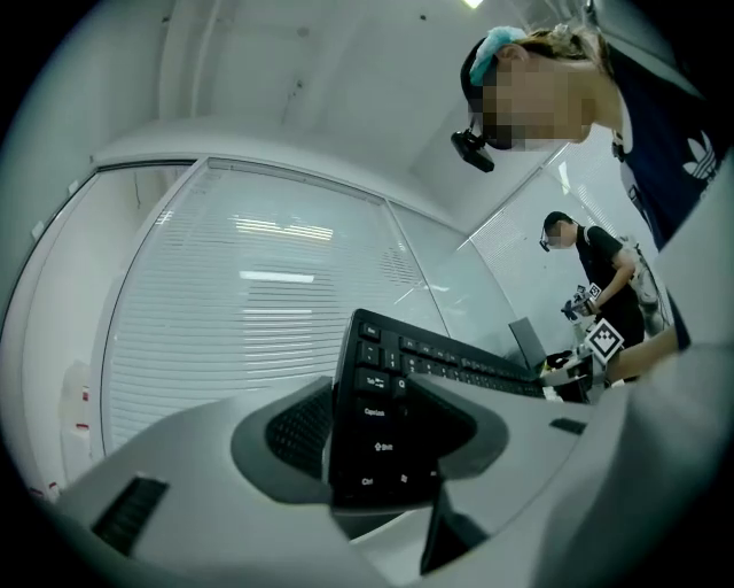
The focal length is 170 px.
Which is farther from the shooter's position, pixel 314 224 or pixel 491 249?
pixel 491 249

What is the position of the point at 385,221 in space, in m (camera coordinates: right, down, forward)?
(0.123, -0.485, 1.097)

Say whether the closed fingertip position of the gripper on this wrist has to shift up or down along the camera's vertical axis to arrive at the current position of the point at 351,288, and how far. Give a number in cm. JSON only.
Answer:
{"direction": "up", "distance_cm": 7.2}

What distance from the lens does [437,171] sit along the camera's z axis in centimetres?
205.1

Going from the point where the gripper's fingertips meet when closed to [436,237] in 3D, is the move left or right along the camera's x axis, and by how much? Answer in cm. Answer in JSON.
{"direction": "right", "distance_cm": 55.5}

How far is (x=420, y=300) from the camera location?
31.63 inches

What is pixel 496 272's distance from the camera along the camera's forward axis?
5.220ft

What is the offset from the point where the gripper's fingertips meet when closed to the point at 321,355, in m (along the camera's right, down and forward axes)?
(-0.137, 0.121, 0.357)

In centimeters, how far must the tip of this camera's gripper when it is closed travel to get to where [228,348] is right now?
43.9

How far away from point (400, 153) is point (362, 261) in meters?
2.159

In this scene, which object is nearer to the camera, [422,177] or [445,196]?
[445,196]

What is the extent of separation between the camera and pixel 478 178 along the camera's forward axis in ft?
5.310

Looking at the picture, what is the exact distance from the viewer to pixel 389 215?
1.151 m

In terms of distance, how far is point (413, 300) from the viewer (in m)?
0.782

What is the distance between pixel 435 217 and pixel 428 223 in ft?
0.678

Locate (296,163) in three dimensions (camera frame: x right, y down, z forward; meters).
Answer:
(-0.450, -0.829, 0.903)

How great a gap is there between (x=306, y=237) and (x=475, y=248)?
1853 mm

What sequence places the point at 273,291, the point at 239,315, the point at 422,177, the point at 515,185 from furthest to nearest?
the point at 422,177 > the point at 515,185 > the point at 273,291 > the point at 239,315

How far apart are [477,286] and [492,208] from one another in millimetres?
1064

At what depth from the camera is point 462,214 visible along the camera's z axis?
1850 millimetres

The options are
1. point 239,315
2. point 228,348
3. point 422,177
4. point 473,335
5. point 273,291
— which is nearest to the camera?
point 228,348

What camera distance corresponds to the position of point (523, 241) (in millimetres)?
1337

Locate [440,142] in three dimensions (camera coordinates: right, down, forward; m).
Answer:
(1.059, -2.175, 1.912)

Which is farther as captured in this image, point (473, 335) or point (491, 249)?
point (491, 249)

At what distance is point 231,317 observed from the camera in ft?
1.294

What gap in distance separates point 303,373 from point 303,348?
0.228 ft

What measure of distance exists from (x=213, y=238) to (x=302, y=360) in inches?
20.44
